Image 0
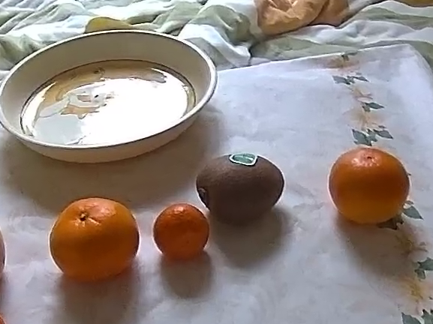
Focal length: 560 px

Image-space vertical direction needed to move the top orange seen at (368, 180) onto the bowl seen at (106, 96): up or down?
Up.
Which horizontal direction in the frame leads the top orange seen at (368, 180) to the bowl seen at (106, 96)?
Left.
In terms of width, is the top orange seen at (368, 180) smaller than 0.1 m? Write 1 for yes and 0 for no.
1
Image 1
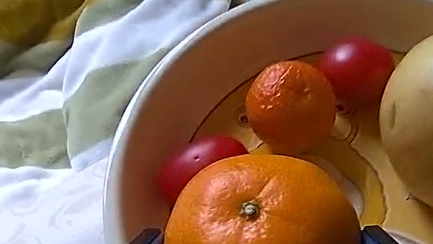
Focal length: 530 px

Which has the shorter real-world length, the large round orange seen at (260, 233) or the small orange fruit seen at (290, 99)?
The small orange fruit.
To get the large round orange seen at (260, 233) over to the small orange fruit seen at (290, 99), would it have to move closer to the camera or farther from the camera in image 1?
Farther.
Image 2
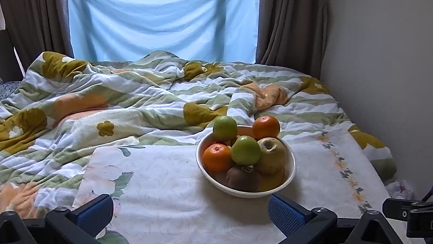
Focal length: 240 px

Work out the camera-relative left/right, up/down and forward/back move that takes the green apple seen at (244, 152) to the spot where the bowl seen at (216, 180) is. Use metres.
Left by 0.047 m, down by 0.051 m, forward by 0.026 m.
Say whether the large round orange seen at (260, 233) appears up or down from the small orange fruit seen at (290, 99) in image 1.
Down.
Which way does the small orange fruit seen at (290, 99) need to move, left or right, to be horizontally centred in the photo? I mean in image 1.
Left.
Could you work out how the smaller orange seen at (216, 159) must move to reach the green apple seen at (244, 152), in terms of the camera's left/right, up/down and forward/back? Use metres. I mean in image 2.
Right by 0.047 m, up by 0.014 m, back by 0.028 m.
